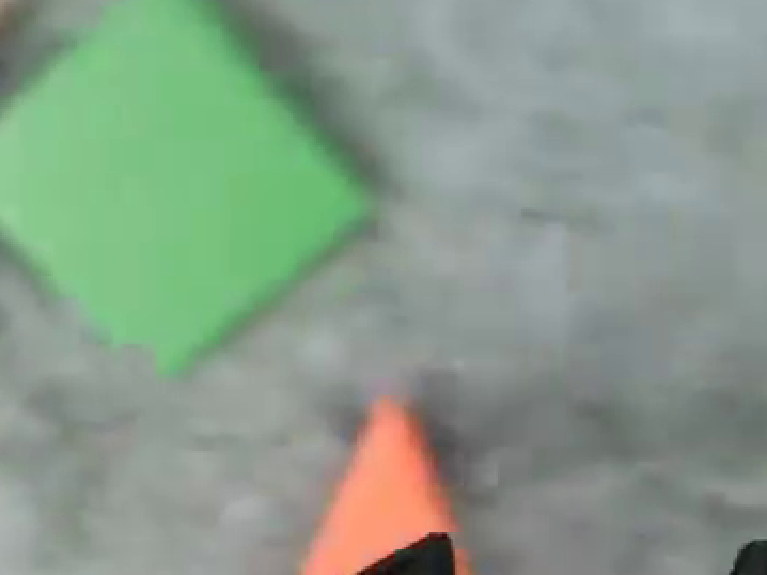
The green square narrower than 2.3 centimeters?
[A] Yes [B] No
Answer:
[B]
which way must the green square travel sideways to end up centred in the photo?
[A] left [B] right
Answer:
[B]
